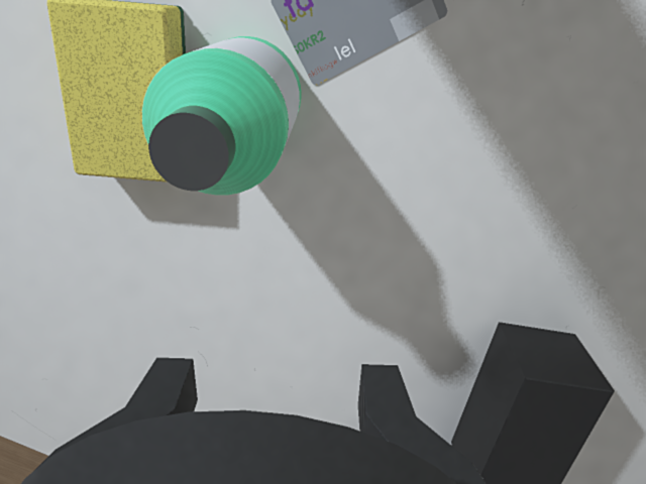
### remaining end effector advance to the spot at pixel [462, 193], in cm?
20.3 centimetres

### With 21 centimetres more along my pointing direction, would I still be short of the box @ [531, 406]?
No

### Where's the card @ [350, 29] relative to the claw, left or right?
Right

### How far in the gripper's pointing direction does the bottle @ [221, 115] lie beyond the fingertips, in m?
0.094 metres

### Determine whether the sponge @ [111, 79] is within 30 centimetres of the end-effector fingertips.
Yes

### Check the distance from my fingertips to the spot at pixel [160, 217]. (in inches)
9.3 inches

